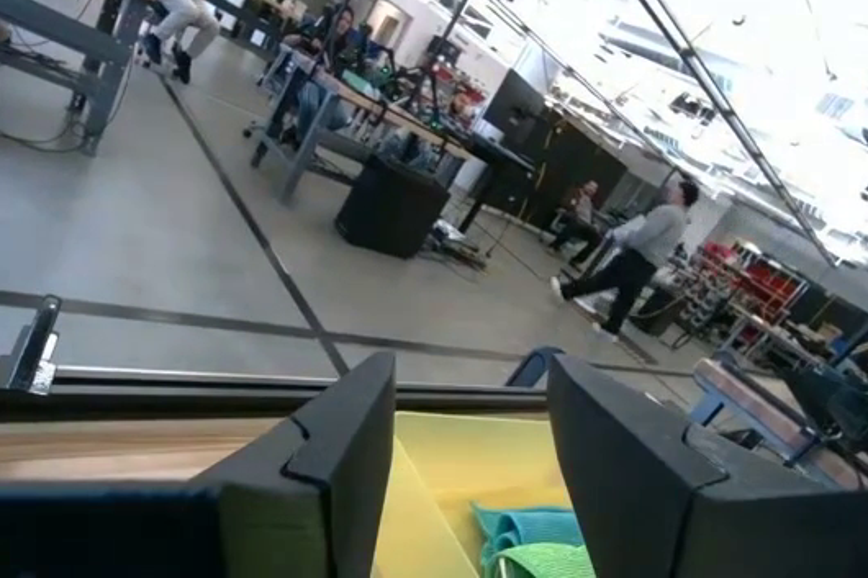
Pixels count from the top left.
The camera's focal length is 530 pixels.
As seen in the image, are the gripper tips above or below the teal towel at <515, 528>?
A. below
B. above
B. above
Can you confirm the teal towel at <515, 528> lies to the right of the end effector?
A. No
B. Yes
B. Yes
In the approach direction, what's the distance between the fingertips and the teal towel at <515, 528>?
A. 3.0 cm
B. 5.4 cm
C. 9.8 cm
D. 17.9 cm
D. 17.9 cm
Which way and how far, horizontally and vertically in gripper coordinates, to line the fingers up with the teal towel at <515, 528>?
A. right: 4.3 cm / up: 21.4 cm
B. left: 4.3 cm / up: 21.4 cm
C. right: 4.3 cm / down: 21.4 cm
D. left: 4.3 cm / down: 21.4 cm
C. right: 4.3 cm / down: 21.4 cm
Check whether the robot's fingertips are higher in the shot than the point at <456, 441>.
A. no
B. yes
B. yes
